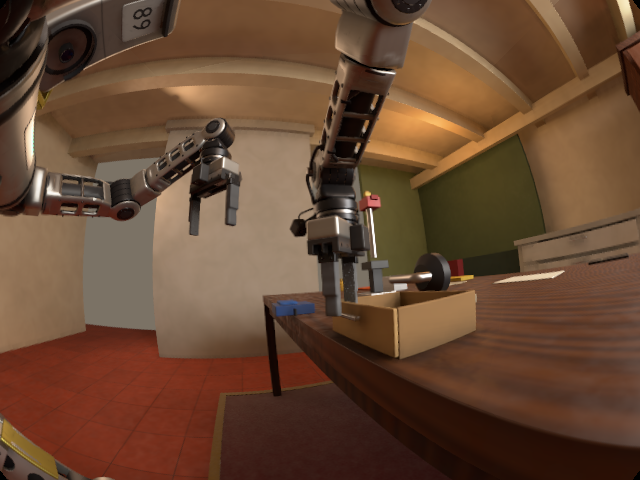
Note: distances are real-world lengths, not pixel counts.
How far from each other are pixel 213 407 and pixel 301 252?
1.97 meters

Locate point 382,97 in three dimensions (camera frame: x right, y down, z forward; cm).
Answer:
(7.1, -16.3, 23.2)

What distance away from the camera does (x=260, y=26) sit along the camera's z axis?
148.3cm

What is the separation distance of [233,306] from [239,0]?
3.05 metres

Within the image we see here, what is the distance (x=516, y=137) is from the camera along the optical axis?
248.3 centimetres

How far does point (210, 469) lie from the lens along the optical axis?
60.2cm

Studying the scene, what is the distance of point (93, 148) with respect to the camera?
2175 mm

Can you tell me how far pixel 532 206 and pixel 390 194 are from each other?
9.068 feet

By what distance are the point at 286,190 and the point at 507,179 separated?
10.888ft

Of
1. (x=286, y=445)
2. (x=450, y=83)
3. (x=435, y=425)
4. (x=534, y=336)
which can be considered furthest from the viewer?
(x=450, y=83)

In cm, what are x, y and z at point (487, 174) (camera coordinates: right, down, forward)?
(275.6, -107.8, 313.4)

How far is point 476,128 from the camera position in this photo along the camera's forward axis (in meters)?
2.87

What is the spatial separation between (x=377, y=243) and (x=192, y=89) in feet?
12.57

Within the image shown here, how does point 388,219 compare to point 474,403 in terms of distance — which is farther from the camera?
point 388,219

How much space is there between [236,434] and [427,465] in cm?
96.4

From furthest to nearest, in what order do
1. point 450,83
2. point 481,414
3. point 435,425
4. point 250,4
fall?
point 450,83 > point 250,4 > point 435,425 > point 481,414

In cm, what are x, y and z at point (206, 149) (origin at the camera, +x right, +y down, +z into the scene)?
(-22.8, -18.2, 41.6)

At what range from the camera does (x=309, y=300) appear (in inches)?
42.00

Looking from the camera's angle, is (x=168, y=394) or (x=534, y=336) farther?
(x=168, y=394)

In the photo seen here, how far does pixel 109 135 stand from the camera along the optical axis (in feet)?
7.50

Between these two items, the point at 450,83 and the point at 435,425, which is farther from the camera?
the point at 450,83

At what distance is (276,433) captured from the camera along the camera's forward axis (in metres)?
0.97

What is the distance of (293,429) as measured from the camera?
3.330 feet
